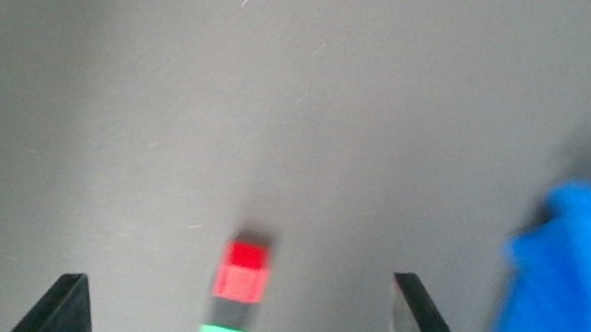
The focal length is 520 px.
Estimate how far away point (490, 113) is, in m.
0.44
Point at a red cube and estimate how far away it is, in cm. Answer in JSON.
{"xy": [243, 268], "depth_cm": 43.9}
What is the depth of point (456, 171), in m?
0.45
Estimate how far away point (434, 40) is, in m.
0.42
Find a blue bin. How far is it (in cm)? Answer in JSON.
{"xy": [586, 247], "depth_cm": 38.0}
